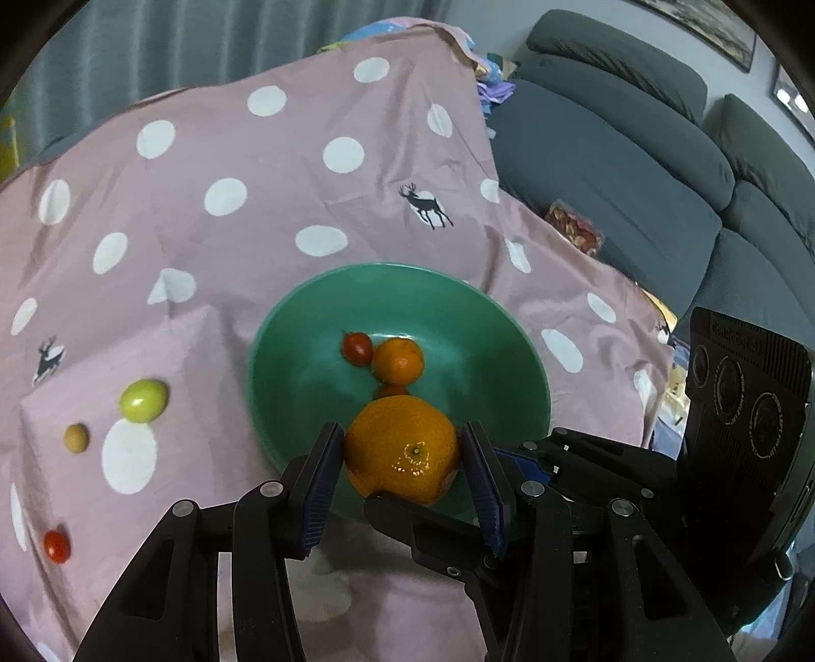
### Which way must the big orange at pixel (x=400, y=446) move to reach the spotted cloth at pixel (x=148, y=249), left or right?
left

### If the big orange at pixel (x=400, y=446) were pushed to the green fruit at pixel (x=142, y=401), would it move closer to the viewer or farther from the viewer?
farther

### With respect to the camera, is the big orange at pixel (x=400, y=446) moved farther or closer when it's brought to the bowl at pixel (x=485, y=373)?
farther

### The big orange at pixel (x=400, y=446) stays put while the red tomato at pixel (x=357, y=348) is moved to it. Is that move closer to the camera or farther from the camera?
closer

